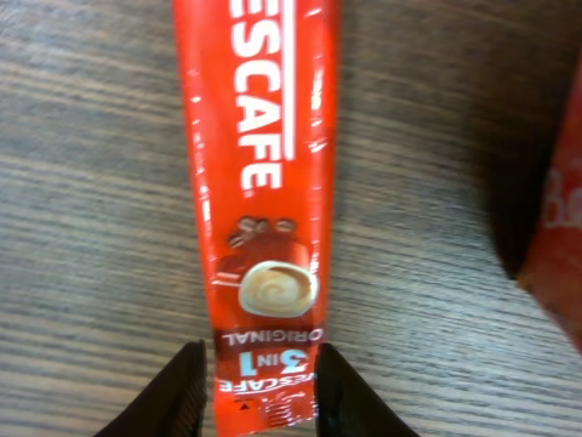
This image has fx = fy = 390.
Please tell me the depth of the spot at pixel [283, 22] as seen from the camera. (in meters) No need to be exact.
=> About 0.07 m from the camera.
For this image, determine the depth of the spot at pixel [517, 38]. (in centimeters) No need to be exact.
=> 8 cm or so.
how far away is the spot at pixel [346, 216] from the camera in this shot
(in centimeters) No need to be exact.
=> Somewhere near 10 cm.
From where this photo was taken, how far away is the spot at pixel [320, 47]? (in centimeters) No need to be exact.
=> It's roughly 7 cm from the lens.
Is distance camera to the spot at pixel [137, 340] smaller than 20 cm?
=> Yes.
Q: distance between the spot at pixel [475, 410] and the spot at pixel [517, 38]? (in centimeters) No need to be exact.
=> Best guess: 11 cm.
